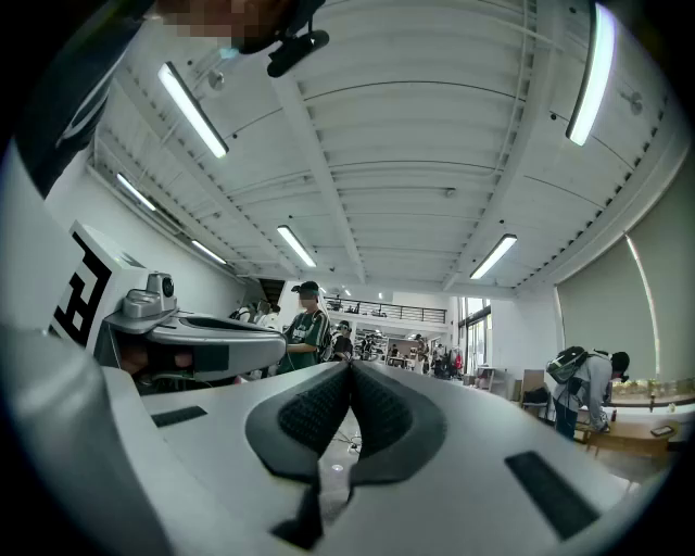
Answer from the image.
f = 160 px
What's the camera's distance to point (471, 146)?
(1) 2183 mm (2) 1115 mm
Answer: (2) 1115 mm
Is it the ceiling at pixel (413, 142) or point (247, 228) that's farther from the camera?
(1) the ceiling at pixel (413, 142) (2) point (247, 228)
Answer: (2) point (247, 228)
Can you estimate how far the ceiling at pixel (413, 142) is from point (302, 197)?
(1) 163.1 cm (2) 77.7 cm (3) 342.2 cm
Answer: (1) 163.1 cm
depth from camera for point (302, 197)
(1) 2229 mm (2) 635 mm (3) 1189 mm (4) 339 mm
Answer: (1) 2229 mm
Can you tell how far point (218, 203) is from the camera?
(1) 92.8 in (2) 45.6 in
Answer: (1) 92.8 in
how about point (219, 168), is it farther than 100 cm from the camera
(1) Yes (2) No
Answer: (1) Yes
